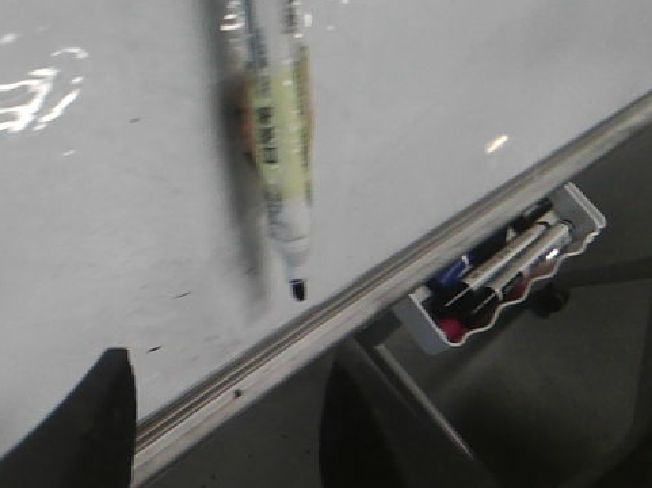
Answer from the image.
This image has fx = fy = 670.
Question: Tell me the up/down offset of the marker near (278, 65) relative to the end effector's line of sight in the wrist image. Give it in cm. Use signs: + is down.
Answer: -4

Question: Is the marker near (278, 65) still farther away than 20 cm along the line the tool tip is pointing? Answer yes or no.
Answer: No.

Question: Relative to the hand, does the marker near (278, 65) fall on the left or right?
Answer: right

